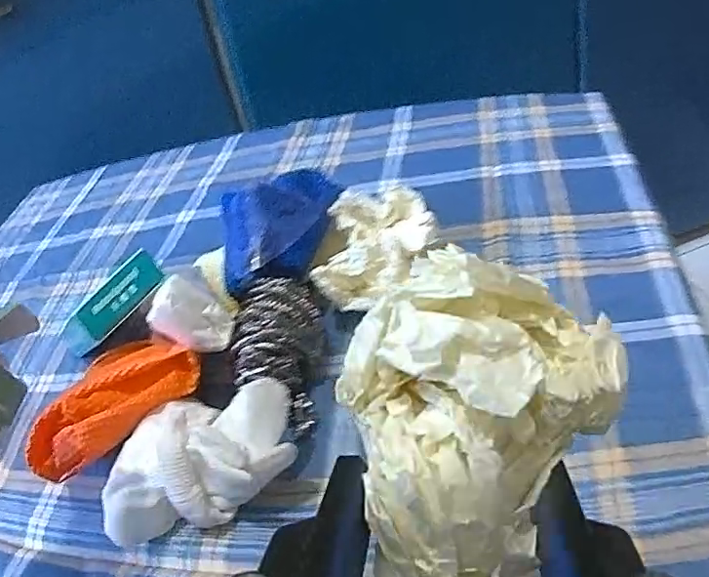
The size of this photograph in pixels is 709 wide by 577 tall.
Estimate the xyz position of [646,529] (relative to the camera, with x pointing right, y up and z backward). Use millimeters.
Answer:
(100, -84, -179)

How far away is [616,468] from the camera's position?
0.657 ft

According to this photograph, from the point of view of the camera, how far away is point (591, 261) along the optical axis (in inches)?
11.45

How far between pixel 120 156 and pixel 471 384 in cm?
68.9

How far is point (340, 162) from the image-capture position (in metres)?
0.433

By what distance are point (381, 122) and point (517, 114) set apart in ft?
0.355

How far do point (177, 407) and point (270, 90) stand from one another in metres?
0.543

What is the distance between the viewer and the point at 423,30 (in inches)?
27.26

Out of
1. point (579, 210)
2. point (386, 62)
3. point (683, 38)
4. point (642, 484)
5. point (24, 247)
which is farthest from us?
point (683, 38)

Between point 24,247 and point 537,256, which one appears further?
point 24,247

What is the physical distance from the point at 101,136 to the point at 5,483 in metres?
0.495

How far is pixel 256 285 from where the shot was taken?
274mm

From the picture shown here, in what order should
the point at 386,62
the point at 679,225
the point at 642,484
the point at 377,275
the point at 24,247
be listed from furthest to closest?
the point at 679,225 → the point at 386,62 → the point at 24,247 → the point at 377,275 → the point at 642,484

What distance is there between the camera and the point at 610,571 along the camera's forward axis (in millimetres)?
75

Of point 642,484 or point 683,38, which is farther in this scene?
point 683,38

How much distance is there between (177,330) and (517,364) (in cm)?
18.2

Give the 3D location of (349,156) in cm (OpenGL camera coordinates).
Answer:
(-0.5, 9.7, -43.7)

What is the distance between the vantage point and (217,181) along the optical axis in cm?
46.3

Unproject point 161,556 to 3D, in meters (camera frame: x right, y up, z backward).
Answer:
(-0.083, -0.108, -0.221)

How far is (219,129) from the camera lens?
27.71 inches

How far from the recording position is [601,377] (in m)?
0.105

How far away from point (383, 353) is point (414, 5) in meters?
0.672

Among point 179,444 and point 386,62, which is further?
point 386,62
